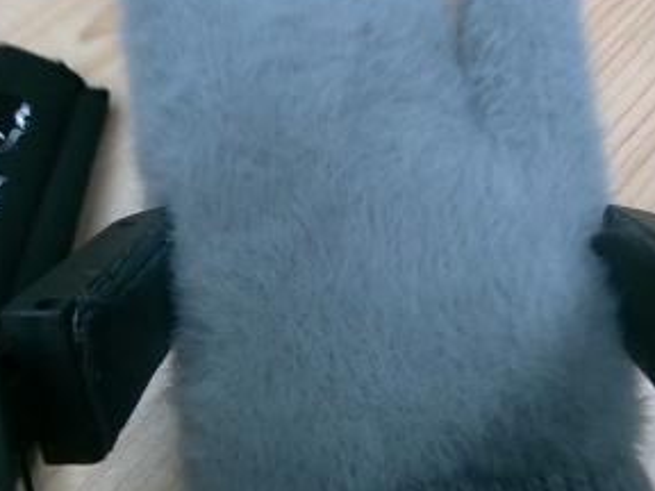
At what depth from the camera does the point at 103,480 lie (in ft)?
0.34

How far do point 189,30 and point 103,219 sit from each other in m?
0.05

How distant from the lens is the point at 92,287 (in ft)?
0.23

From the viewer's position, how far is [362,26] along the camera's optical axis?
113 mm

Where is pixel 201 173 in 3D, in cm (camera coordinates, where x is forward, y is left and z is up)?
(10.1, 2.5, 1.5)

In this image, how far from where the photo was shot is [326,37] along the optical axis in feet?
0.37

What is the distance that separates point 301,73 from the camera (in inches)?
4.23

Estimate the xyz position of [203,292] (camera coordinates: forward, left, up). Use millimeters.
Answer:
(93, 23, -9)

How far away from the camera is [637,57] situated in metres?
0.14

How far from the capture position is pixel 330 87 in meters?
0.11

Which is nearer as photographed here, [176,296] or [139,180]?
[176,296]

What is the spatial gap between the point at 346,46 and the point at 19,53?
0.237 ft

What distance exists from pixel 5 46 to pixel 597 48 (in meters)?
0.15

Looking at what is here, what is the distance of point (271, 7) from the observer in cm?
11.6

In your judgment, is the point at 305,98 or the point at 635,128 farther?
the point at 635,128

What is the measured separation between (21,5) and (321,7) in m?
0.08

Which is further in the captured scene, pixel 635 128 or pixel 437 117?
pixel 635 128

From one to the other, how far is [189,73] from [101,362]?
6.6 cm

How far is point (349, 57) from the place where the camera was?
109 mm

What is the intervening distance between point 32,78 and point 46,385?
7.7 cm

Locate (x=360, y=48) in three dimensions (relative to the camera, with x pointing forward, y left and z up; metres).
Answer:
(0.110, -0.008, 0.044)
